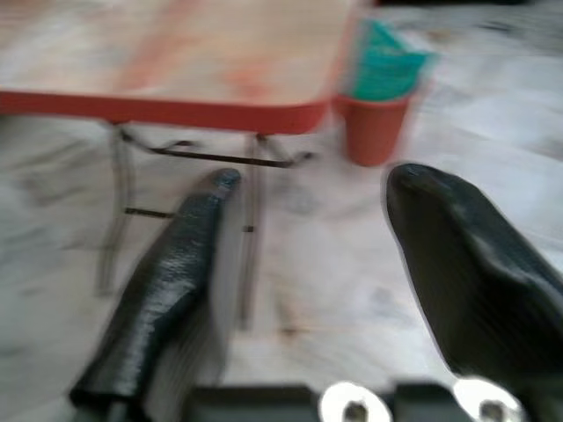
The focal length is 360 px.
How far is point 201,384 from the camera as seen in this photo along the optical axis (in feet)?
0.245

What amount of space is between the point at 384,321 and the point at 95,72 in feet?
2.604

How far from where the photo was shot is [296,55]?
0.277 m

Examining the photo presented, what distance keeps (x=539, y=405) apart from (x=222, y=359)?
6.0 cm

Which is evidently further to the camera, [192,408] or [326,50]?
[326,50]

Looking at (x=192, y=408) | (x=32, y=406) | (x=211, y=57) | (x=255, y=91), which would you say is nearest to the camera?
(x=192, y=408)

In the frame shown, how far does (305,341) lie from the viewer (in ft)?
2.752

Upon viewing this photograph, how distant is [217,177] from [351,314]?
853 millimetres

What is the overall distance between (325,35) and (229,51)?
0.268ft

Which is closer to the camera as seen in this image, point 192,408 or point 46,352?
point 192,408

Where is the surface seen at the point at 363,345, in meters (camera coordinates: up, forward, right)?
(-0.322, 0.821, 0.201)

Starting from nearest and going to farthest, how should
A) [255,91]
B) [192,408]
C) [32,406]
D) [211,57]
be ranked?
[192,408]
[255,91]
[211,57]
[32,406]

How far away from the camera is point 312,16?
330mm

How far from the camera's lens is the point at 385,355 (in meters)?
0.802

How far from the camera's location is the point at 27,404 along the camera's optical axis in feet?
2.672

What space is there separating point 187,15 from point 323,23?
0.461 ft

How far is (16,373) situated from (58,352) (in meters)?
0.097

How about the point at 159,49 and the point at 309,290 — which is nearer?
the point at 159,49

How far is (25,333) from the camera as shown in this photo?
91.7cm

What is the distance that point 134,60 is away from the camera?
0.969 ft

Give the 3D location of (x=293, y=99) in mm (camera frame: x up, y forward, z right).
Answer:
(70, 233, 11)

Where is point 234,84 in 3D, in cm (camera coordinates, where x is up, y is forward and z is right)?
(8.6, 25.3, -3.0)

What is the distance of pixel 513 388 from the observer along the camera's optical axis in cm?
6.6
